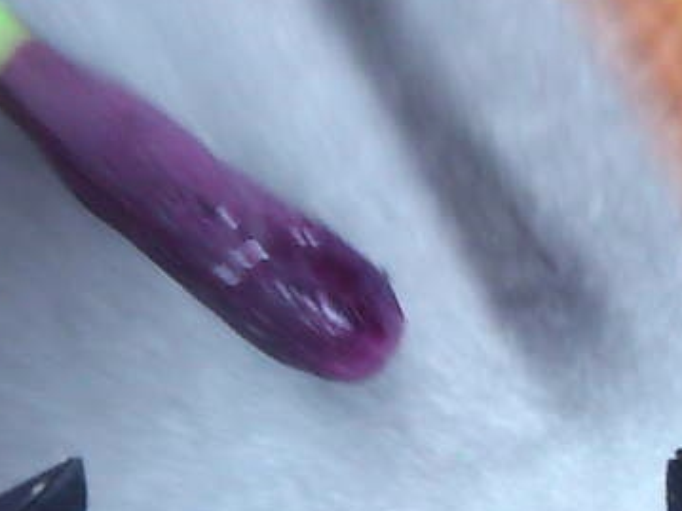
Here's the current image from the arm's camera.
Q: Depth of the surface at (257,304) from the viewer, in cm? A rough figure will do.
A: 25 centimetres
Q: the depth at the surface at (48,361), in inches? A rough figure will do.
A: 10 inches
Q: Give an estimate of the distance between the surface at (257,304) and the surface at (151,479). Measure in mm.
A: 62 millimetres
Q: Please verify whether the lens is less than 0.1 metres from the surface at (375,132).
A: no
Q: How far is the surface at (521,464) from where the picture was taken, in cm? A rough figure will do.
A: 29 centimetres
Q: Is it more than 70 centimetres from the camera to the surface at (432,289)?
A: no
